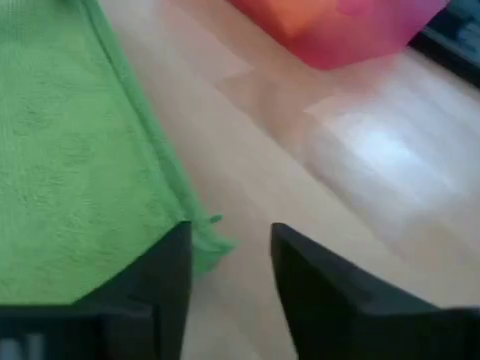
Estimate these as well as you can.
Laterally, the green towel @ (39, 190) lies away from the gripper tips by 8 centimetres left.
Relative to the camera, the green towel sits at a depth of 13 centimetres.
